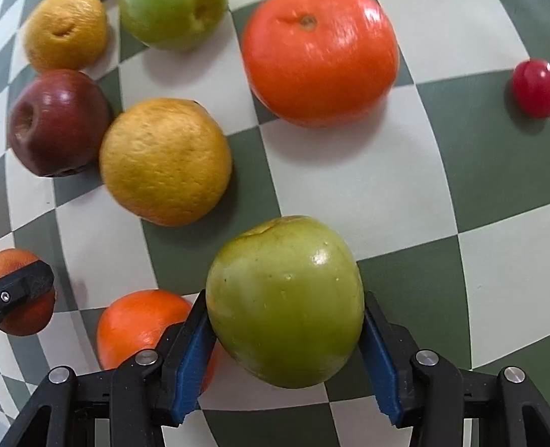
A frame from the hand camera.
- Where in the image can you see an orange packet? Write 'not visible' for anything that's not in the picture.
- not visible
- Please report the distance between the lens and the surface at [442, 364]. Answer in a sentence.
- Its depth is about 6.8 cm.
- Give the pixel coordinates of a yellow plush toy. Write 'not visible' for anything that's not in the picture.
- not visible
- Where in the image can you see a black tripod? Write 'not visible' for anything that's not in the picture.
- not visible
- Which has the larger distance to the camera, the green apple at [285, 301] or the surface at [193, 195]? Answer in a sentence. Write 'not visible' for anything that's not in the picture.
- The surface at [193, 195] lies farther out.
